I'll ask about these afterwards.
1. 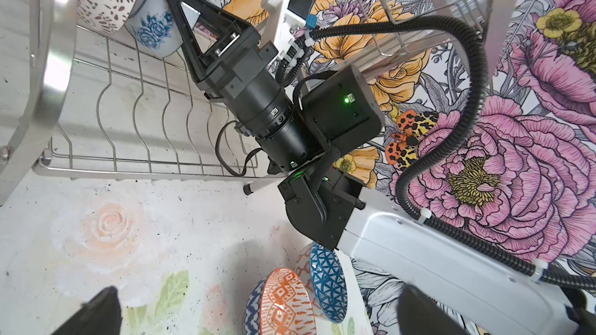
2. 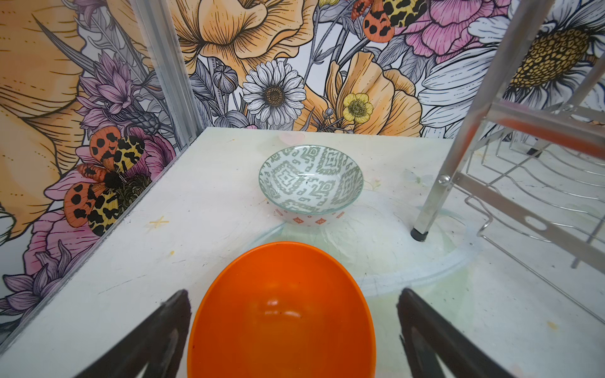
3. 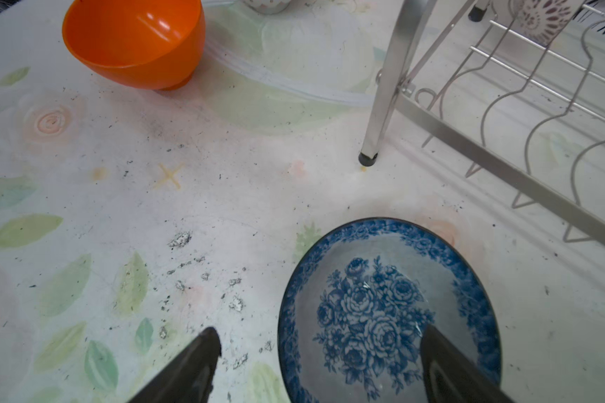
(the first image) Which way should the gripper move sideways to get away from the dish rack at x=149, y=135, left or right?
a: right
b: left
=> a
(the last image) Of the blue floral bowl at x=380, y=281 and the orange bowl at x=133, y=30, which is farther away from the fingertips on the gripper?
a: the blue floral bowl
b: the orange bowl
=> b
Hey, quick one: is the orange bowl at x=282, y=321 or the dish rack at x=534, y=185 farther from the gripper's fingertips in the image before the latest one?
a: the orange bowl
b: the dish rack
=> b
